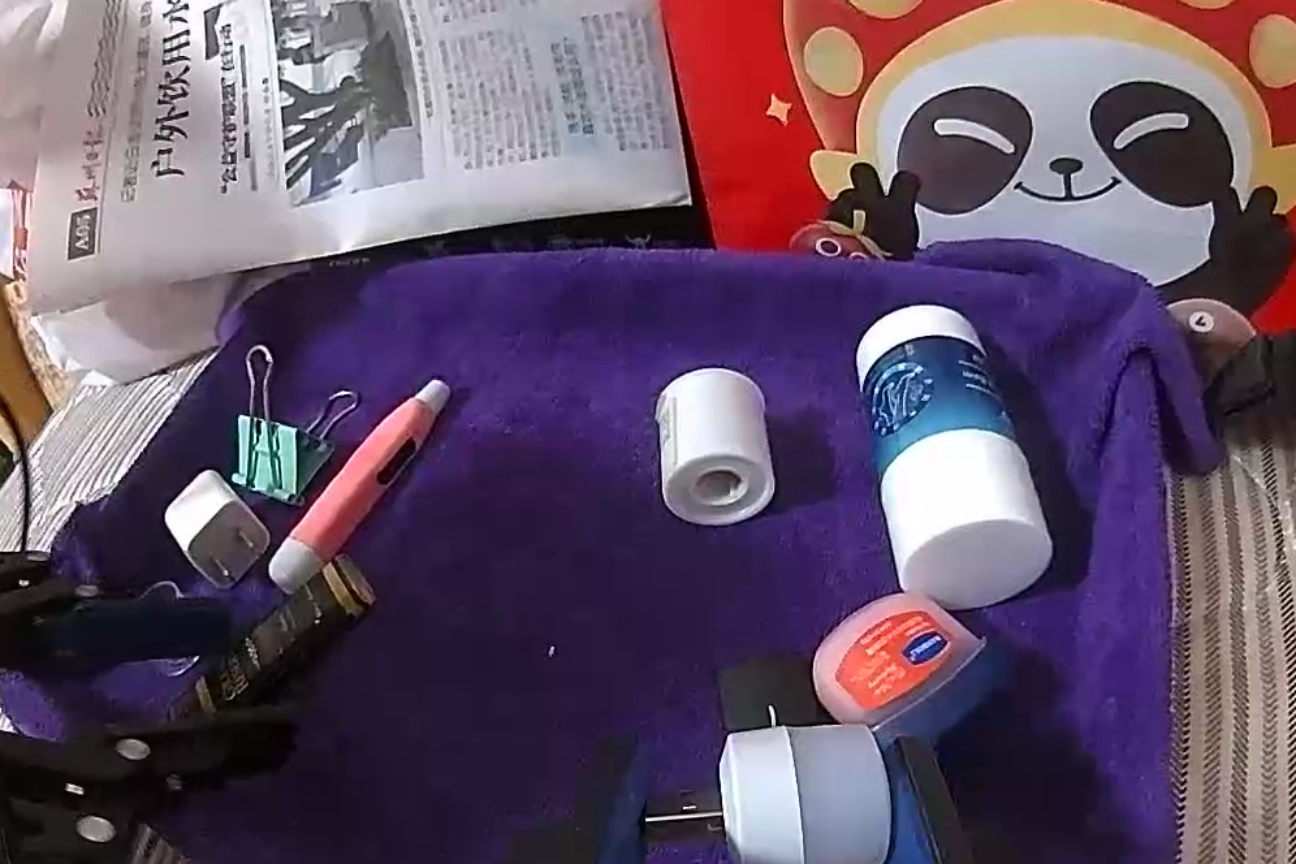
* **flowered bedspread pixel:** No flowered bedspread in this image
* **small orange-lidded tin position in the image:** [902, 656]
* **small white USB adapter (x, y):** [803, 798]
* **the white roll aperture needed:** 27 mm
